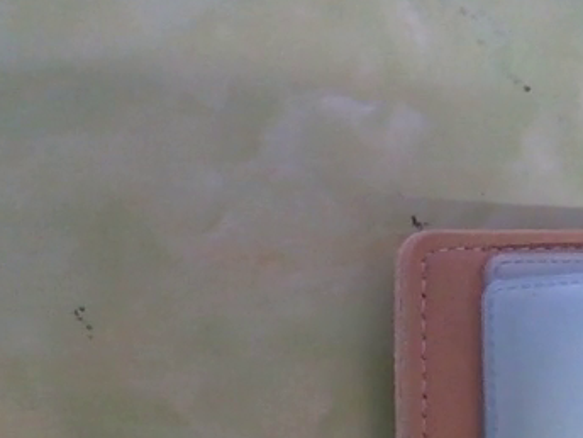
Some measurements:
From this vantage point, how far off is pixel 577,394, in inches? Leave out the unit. 4.3
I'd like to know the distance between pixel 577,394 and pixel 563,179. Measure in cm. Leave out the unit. 3.6
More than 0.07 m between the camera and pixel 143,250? yes
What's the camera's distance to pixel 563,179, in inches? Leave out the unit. 4.5
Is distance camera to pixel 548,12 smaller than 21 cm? yes
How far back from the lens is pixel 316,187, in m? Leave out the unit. 0.103
